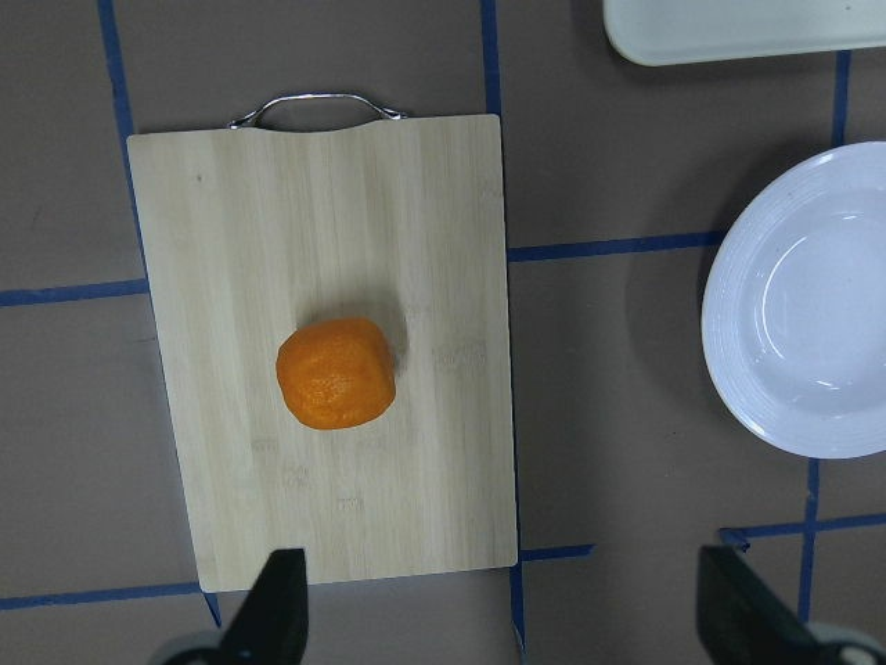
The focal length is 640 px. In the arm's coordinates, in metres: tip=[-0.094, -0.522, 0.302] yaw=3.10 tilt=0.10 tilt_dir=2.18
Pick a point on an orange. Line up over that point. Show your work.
Orange: pixel (334, 363)
Going straight down, the gripper lands at: (441, 336)
Error right in the image ≈ -0.068 m
Error up in the image ≈ -0.002 m
Image right, in the arm's axes = (cos(yaw), sin(yaw)) = (cos(3.10), sin(3.10)) = (-0.999, 0.042)
Image up, in the arm's axes = (-sin(yaw), cos(yaw)) = (-0.042, -0.999)
Move = error right * image right + error up * image up = -0.068 * (-0.999, 0.042) + (-0.002) * (-0.042, -0.999) = (0.068, -0.001) m
New position = tip + move = (-0.094, -0.522) + (0.068, -0.001) = (-0.026, -0.523) m
Distance to move = sqrt(0.068^2 + (-0.001)^2) = 0.068 m
Lined up before the move (within 0.02 m)? 0.068 >= 0.02, so no
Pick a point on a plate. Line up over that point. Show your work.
Plate: pixel (795, 294)
Going straight down, the gripper lands at: (441, 336)
Error right in the image ≈ 0.256 m
Error up in the image ≈ 0.023 m
Image right, in the arm's axes = (cos(yaw), sin(yaw)) = (cos(3.10), sin(3.10)) = (-0.999, 0.042)
Image up, in the arm's axes = (-sin(yaw), cos(yaw)) = (-0.042, -0.999)
Move = error right * image right + error up * image up = 0.256 * (-0.999, 0.042) + 0.023 * (-0.042, -0.999) = (-0.257, -0.012) m
New position = tip + move = (-0.094, -0.522) + (-0.257, -0.012) = (-0.351, -0.534) m
Distance to move = sqrt((-0.257)^2 + (-0.012)^2) = 0.257 m
Lined up before the move (within 0.02 m)? 0.257 >= 0.02, so no
